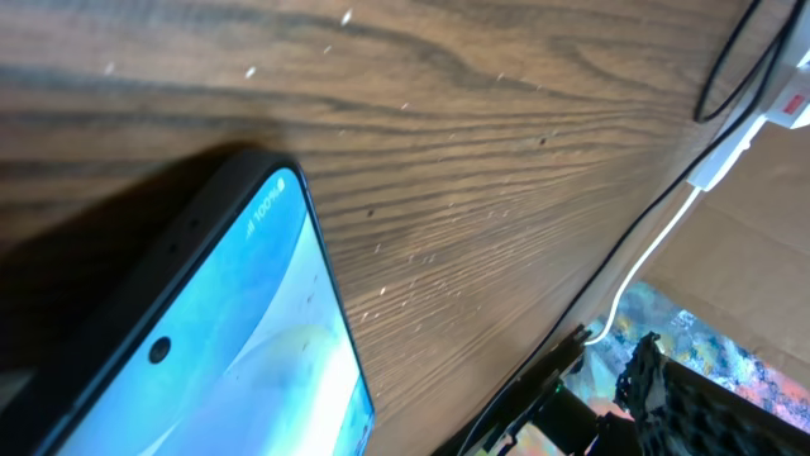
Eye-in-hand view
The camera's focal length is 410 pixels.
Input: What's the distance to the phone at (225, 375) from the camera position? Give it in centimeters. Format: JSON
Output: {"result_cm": 7.5}
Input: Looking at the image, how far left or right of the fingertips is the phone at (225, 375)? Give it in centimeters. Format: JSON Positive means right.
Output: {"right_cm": -3.2}
